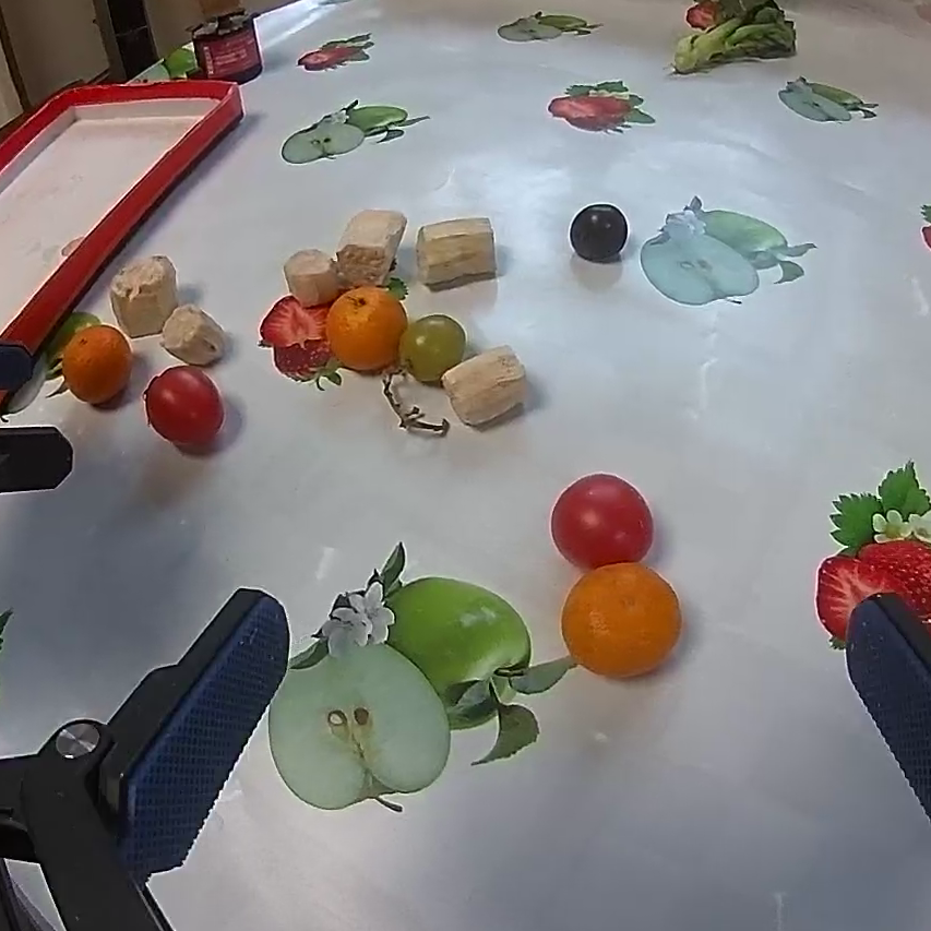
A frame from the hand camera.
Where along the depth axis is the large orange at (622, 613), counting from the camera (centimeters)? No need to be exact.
18 centimeters

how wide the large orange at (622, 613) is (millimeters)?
35 millimeters

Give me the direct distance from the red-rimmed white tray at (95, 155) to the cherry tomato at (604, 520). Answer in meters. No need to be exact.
0.48 meters

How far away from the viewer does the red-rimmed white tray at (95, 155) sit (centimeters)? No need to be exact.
40 centimeters

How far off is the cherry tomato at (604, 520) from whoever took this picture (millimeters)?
205 millimeters

